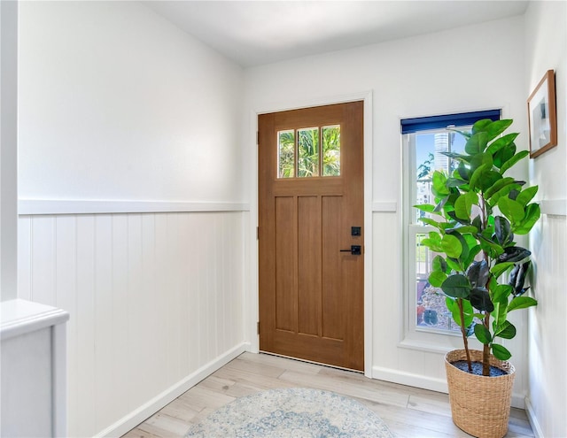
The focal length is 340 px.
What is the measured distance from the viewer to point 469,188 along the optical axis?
6.06 ft

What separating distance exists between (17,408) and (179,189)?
179 cm

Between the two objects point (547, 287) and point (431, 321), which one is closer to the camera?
point (547, 287)

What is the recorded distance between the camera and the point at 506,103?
86.4 inches

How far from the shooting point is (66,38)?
1.65 metres

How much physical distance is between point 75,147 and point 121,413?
1.46m

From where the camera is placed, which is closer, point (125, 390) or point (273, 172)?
point (125, 390)

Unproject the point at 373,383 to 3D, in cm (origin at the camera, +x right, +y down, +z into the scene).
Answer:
(65, 119, 247)

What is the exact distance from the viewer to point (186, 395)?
2.30 m

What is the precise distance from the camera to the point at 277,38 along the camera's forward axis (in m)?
2.48

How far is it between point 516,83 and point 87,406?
309 centimetres

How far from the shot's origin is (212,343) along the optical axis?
2.63 metres

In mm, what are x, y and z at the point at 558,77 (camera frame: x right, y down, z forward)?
(1198, -617, 1494)

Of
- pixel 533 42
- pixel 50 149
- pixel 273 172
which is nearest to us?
pixel 50 149

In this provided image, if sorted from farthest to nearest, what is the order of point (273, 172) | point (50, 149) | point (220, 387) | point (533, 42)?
point (273, 172) → point (220, 387) → point (533, 42) → point (50, 149)

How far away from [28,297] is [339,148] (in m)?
2.16

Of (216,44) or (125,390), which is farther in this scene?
(216,44)

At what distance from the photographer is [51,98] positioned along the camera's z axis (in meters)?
1.59

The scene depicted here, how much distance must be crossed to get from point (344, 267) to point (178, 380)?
1.42m

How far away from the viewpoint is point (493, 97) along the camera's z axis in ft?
7.30

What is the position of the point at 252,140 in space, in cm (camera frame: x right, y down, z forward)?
(-28, -69, 300)

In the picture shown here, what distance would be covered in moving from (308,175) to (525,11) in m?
1.73

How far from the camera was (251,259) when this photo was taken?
119 inches
